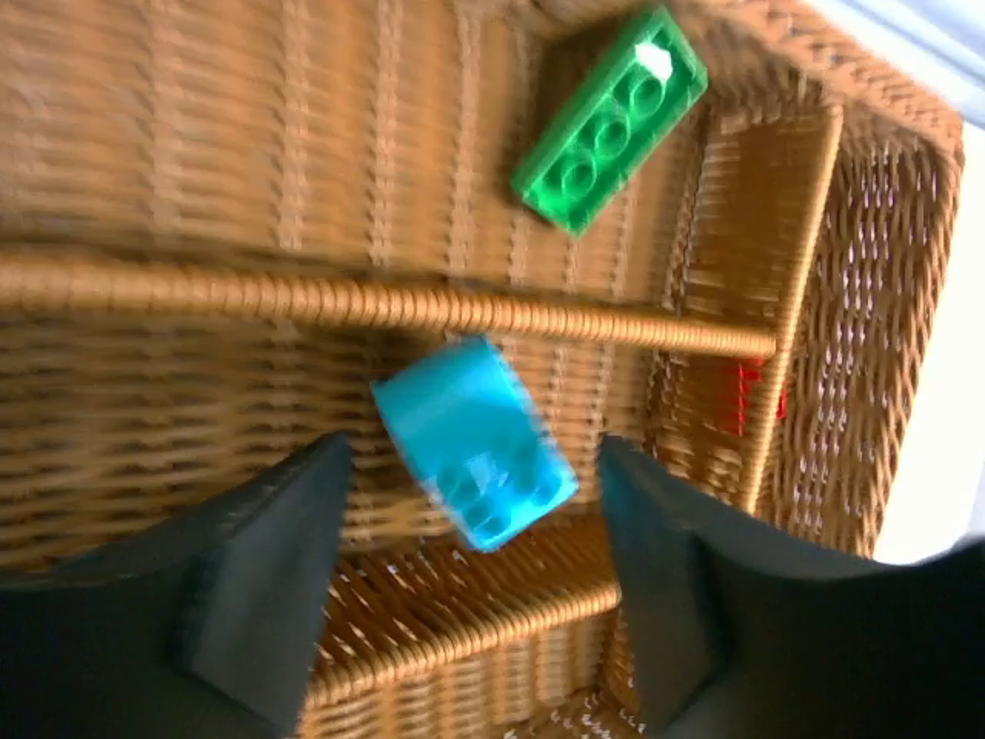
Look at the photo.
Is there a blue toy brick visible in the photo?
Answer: Yes, there is.
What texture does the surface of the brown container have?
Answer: The brown container has a ridged, woven texture.
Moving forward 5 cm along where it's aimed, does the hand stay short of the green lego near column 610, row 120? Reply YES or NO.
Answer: YES.
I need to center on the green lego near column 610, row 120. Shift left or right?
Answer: Should be right.
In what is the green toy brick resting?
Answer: The green toy brick is resting in a compartment of a wicker basket.
